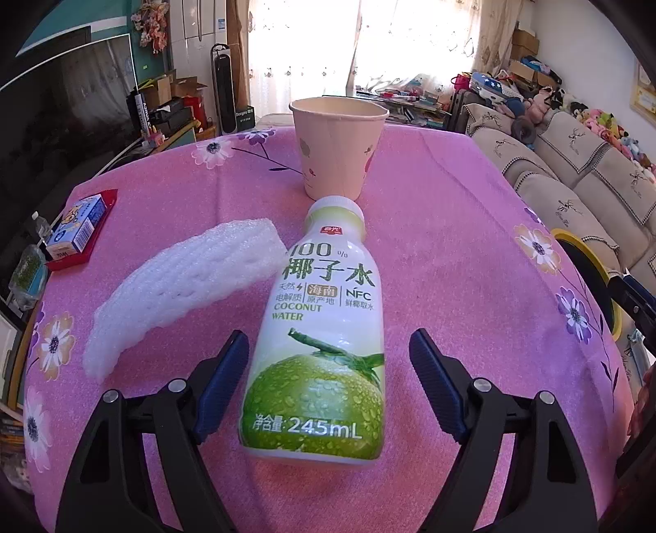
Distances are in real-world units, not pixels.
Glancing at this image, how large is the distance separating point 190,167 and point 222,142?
4.7cm

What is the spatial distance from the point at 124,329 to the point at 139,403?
4.3cm

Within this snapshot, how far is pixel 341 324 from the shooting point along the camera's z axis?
0.086 meters

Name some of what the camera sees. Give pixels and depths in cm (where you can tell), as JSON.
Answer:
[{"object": "small blue carton", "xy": [78, 223]}, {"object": "red packet", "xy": [88, 242]}, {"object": "pink flowered tabletop", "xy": [430, 229], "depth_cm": 20.1}, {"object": "white foam fruit net", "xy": [184, 283]}, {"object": "coconut water bottle", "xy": [320, 328]}, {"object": "upright paper cup", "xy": [338, 147], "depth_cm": 17.0}]

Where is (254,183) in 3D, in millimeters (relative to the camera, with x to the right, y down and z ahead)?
(-70, -84, 230)

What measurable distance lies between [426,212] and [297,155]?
153mm

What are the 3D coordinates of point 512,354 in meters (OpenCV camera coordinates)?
(0.127, 0.057, 0.130)

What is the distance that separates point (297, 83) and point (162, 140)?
59.29 inches

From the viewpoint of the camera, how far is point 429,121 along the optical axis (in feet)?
6.356

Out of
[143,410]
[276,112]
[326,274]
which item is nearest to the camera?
[143,410]

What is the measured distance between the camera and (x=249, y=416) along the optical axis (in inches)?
2.57

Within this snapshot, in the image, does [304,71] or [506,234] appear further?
[304,71]

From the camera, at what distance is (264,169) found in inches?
9.73

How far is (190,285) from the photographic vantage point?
0.291ft

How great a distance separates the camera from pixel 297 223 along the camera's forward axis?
0.642 ft

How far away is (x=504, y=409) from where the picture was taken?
2.17 inches

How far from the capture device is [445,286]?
0.539 ft

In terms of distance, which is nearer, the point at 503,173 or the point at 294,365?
the point at 294,365
